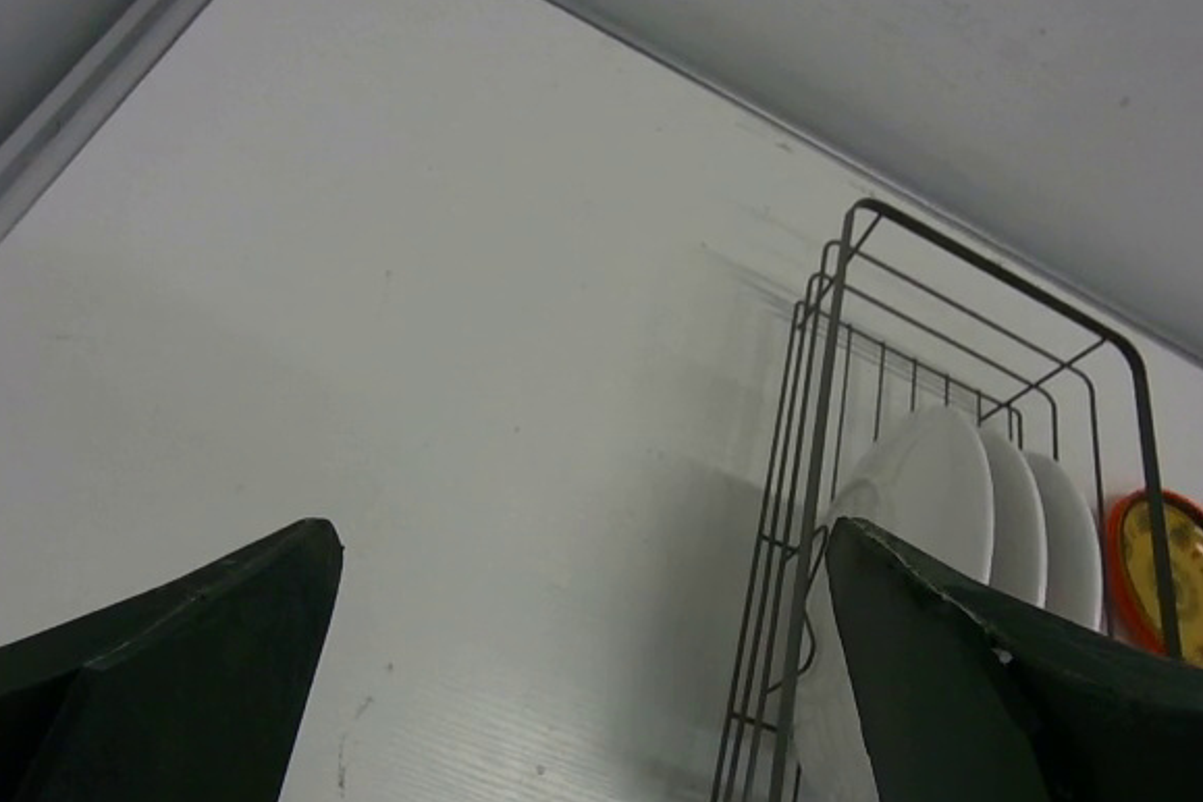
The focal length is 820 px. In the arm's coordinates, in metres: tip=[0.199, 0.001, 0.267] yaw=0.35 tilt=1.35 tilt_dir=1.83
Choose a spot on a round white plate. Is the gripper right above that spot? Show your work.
Round white plate: at (1017, 576)
Where the gripper would land: (387, 716)
Gap right in the picture ≈ 0.218 m
Gap up in the picture ≈ 0.042 m
Picture right, in the arm's axes = (cos(yaw), sin(yaw)) = (cos(0.35), sin(0.35)) = (0.939, 0.343)
Picture up, in the arm's axes = (-sin(yaw), cos(yaw)) = (-0.343, 0.939)
Move = gap right × picture right + gap up × picture up = 0.218 × (0.939, 0.343) + 0.042 × (-0.343, 0.939) = (0.190, 0.114) m
Goal = tip + move = (0.199, 0.001) + (0.190, 0.114) = (0.389, 0.115) m
Distance to move = √(0.190² + 0.114²) = 0.222 m
Lined up (within 0.02 m)? 0.222 ≥ 0.02, so no
